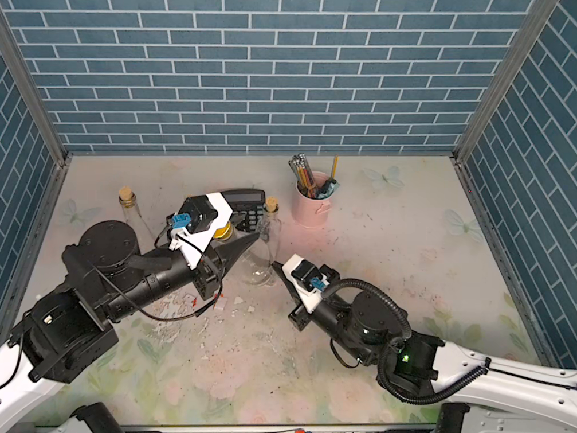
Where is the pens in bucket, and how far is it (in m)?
(298, 163), 0.970 m
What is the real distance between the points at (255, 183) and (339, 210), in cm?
24.0
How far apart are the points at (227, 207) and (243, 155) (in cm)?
82.0
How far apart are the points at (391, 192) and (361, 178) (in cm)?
9.0
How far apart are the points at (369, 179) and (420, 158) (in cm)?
19.2
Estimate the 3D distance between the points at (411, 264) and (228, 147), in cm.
59.7
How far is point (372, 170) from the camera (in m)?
1.208
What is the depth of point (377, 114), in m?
1.169
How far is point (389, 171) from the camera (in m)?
1.207
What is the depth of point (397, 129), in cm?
120.6
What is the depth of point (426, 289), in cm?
96.7
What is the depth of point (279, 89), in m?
1.106
